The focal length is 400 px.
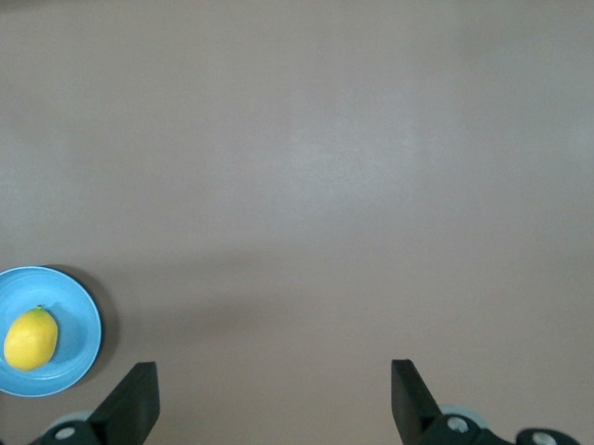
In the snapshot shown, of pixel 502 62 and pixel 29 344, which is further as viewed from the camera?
pixel 502 62

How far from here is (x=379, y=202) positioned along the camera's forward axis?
2.064 ft

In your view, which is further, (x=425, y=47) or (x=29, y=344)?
(x=425, y=47)

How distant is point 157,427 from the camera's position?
2.087 ft

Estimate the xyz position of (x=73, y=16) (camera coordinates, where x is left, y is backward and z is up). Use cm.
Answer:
(34.0, -60.0, 31.3)

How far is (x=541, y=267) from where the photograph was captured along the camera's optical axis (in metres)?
0.644

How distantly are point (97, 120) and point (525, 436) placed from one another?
66.1cm

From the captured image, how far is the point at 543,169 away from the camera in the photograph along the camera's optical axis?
0.635 meters

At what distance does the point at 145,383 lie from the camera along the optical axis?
13.7cm

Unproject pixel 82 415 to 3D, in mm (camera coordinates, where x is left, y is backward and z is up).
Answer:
(342, -632, -309)

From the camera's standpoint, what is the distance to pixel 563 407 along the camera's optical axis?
25.88 inches

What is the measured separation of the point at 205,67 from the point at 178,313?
38.7cm

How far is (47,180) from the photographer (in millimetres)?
611

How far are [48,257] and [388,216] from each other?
1.762ft

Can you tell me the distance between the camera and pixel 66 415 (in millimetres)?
632

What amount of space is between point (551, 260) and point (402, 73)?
392mm
